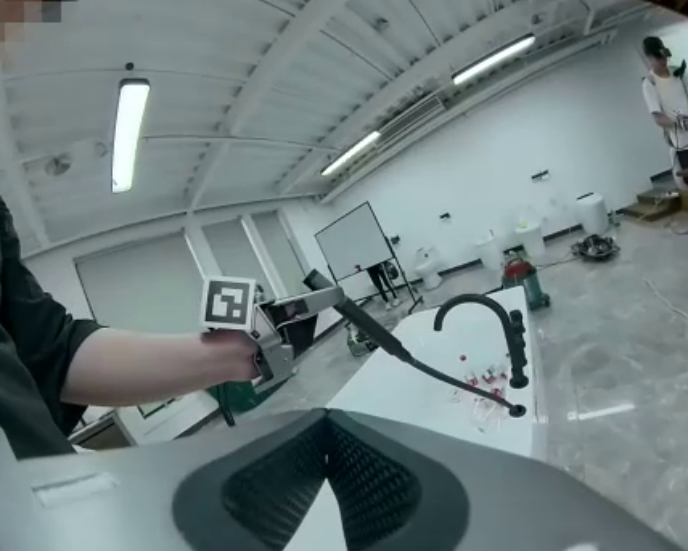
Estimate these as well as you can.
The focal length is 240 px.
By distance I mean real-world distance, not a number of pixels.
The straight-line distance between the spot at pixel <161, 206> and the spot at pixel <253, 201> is 1.71 metres.
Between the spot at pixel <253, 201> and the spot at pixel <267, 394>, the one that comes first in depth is the spot at pixel <267, 394>.
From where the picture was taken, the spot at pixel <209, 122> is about 2.11 metres away.
